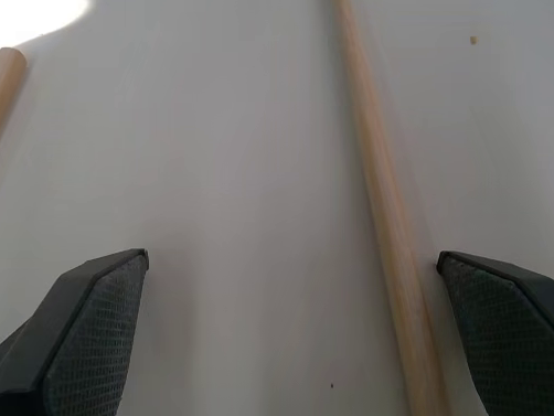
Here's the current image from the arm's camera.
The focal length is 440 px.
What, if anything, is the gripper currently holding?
Nothing at present

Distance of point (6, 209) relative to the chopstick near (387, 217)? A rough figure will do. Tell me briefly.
Approximately 103 millimeters.

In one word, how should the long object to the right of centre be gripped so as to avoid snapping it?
Gently

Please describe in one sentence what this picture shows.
Two dark, textured gripper fingers are positioned above a plain pale surface on which a long wooden rod lies, with the end of another rod visible at the upper left.

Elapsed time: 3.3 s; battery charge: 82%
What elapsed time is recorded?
The recorded elapsed time is 3.3 s.

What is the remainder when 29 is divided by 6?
The remainder is 5

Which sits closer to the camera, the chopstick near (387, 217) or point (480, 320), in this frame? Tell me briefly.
Point (480, 320).

